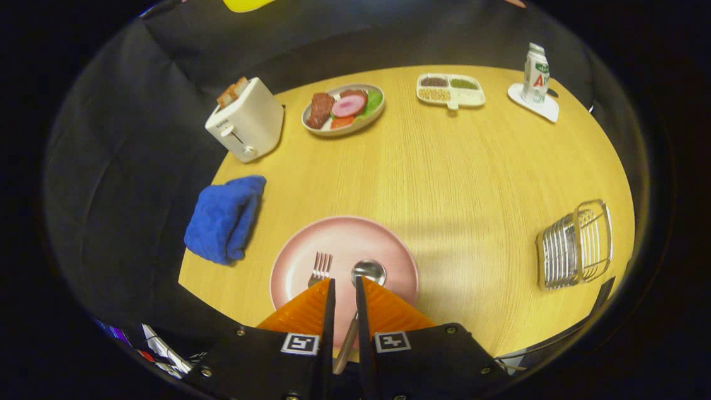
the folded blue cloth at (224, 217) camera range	29.6 cm.
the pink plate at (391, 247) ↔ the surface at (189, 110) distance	96.0 cm.
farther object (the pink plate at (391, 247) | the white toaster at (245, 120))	The white toaster.
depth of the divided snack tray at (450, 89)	38.1 cm.
